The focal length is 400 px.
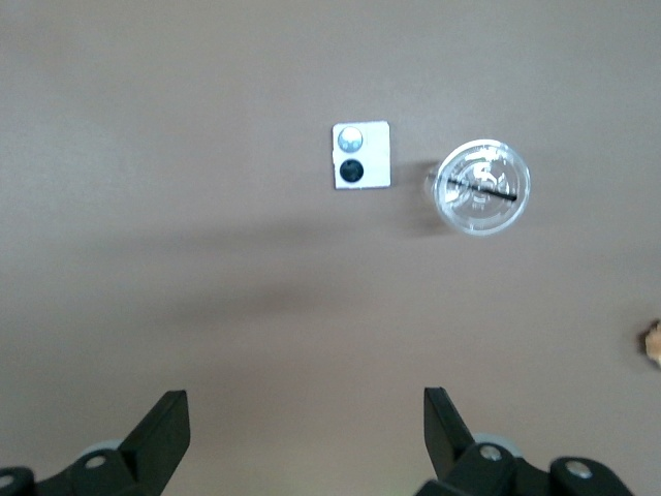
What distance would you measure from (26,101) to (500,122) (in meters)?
0.636

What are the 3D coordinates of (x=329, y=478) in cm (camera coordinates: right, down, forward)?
(-0.5, 36.7, 63.5)

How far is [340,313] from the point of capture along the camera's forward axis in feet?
1.907

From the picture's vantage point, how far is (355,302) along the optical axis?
577mm

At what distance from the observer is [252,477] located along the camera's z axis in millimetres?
639

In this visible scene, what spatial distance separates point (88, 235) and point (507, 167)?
21.85 inches

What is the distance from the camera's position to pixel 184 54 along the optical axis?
51.9 centimetres

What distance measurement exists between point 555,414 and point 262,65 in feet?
2.163

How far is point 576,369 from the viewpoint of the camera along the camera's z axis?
58.8cm

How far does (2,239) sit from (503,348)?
745 millimetres

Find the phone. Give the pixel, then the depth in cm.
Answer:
[362,156], 53.8 cm

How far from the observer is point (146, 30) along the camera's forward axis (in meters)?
0.515

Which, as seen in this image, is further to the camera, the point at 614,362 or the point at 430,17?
the point at 614,362

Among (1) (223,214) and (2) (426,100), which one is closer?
(2) (426,100)

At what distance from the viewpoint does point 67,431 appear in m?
0.630

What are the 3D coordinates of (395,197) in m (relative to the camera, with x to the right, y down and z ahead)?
(0.085, -0.071, 0.547)

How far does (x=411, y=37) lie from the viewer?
1.667 ft

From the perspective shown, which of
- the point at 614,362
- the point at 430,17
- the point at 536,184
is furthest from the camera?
the point at 614,362
